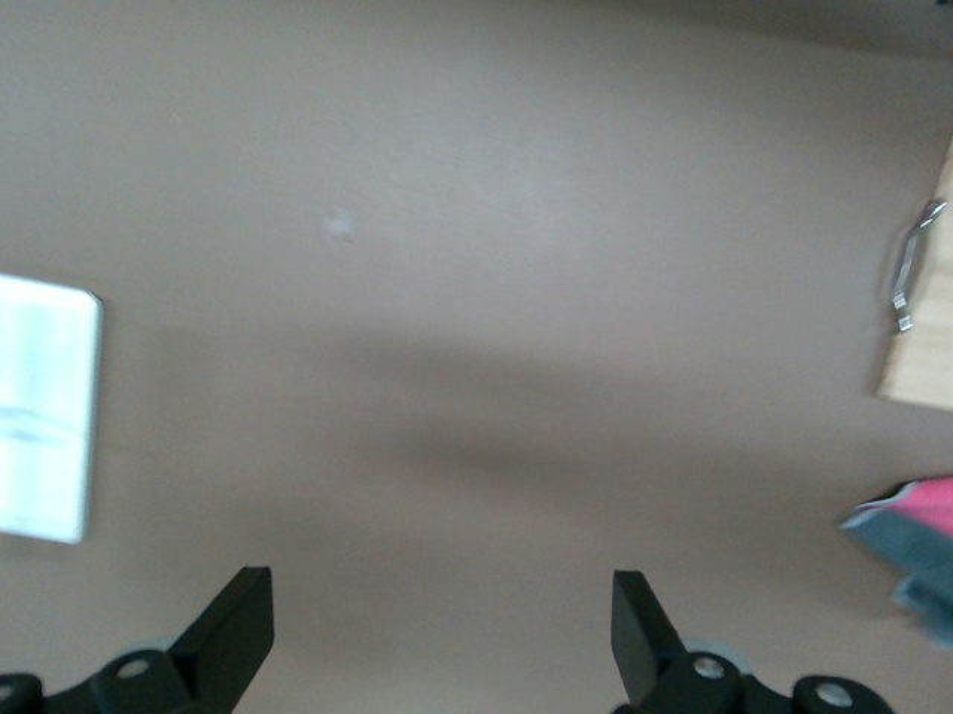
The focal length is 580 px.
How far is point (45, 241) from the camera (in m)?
0.51
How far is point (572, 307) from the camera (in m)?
0.51
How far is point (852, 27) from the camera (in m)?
0.47
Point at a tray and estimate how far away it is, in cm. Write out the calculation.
Pixel: (45, 409)
Opposite edges: (51, 284), (51, 540)
Size in the image = 540 − 284 = 256 px
True size ≈ 24.4 cm
Distance from the camera = focal length × true size / size in the image = 580 × 24.4 / 256 = 55.3 cm
